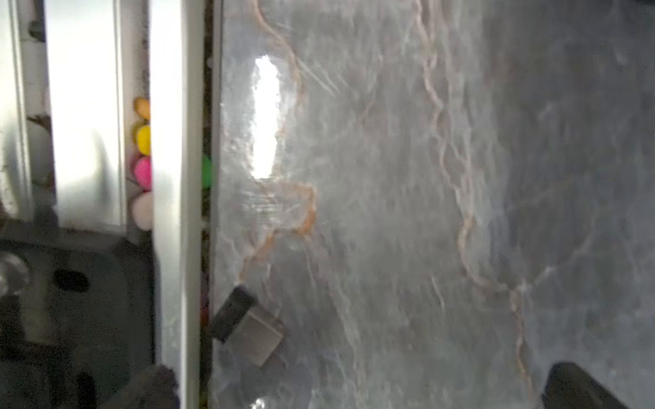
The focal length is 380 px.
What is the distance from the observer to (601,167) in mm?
92

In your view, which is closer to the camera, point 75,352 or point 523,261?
point 523,261

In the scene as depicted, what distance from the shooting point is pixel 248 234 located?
4.39 inches

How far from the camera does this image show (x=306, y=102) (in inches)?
3.90

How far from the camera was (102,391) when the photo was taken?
0.129 metres

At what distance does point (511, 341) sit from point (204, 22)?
0.119 metres

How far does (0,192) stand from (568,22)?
0.533 ft

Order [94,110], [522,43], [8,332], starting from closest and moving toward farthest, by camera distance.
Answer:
[522,43] → [94,110] → [8,332]

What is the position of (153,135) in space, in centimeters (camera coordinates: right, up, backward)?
(-4.8, 1.9, -10.9)

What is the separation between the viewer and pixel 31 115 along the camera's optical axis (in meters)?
0.118

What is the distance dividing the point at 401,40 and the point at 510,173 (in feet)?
0.139

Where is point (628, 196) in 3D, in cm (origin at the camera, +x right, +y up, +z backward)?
(7.7, 0.2, -9.2)

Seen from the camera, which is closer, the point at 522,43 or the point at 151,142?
the point at 522,43

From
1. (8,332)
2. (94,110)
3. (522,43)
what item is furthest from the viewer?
(8,332)

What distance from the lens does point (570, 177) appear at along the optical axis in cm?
9.3

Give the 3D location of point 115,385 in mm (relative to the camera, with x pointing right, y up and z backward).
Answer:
(-65, -52, -127)

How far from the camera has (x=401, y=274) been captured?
0.107 meters

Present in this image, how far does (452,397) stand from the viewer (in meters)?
0.115

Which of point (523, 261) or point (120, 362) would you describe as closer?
point (523, 261)

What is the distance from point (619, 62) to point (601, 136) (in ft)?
0.055

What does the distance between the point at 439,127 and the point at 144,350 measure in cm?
10.9

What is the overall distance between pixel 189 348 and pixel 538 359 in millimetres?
104

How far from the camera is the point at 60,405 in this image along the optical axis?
5.31 inches
